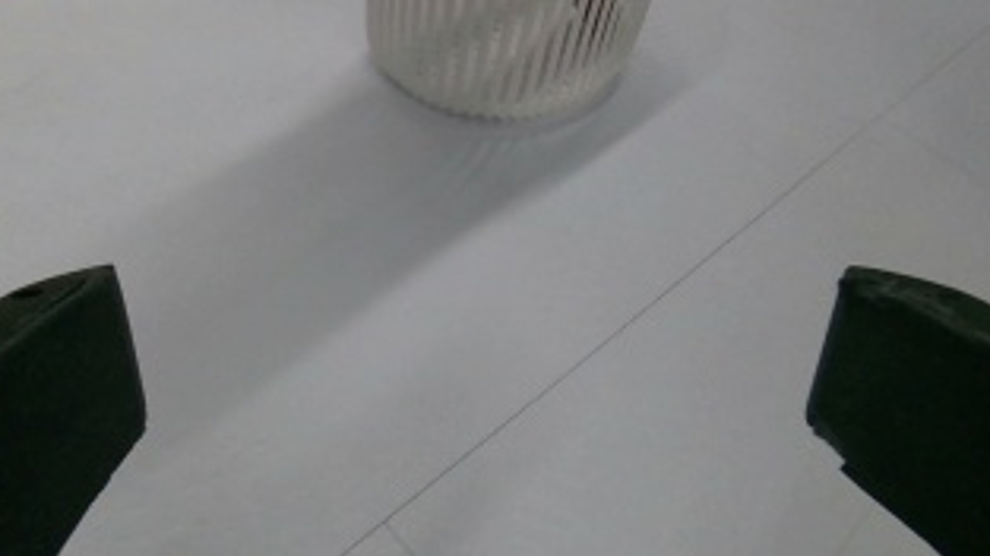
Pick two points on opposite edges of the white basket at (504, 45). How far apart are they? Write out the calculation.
Real size ≈ 10.8 cm
Edges: (371, 47), (631, 47)
Size in pixels = 631 - 371 = 260 px
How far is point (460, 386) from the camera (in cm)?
21.6
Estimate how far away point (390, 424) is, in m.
0.21
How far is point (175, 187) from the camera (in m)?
0.25
